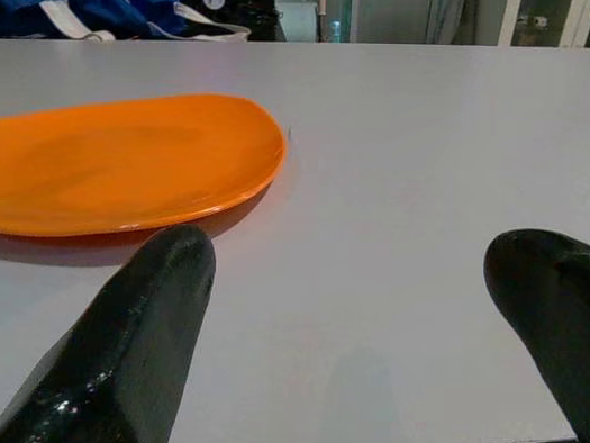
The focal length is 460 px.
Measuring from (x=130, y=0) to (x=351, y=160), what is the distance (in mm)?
763

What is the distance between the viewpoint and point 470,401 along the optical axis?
0.538 ft

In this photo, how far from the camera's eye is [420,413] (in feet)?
0.528

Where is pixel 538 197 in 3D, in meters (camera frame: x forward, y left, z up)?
(0.301, -0.167, 0.017)

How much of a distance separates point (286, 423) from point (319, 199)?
163 millimetres

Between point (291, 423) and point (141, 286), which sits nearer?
point (141, 286)

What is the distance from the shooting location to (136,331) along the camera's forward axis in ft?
0.215

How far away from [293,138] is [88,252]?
200 mm

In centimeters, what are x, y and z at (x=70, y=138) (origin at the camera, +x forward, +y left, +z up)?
(36.6, 17.7, 6.5)

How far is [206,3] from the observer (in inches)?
40.52

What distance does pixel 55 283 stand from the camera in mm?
225

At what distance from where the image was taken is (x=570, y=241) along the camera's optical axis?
8.1 cm

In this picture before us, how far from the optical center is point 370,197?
300mm

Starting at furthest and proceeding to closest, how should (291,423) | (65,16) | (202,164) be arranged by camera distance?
1. (65,16)
2. (202,164)
3. (291,423)

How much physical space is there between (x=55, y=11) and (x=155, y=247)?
0.930 m

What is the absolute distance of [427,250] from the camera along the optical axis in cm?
24.8

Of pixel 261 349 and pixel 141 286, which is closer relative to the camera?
pixel 141 286
